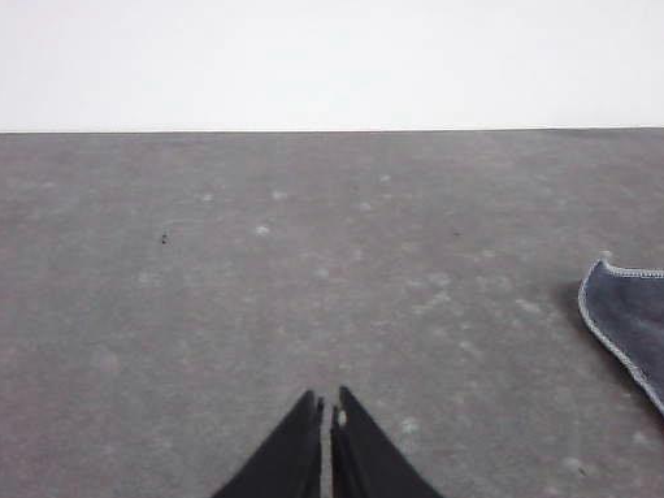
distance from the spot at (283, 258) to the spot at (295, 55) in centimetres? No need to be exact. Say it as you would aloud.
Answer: Thirty-two centimetres
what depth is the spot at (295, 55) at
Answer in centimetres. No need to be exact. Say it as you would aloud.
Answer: Sixty-seven centimetres
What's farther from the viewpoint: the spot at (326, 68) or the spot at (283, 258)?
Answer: The spot at (326, 68)
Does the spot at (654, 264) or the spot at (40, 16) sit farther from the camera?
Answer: The spot at (40, 16)
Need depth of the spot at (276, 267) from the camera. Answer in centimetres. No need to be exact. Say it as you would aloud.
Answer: Forty-three centimetres
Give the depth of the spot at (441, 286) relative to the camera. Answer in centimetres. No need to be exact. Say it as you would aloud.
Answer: Forty-two centimetres
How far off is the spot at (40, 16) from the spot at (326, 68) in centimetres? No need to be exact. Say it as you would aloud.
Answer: Thirty-one centimetres
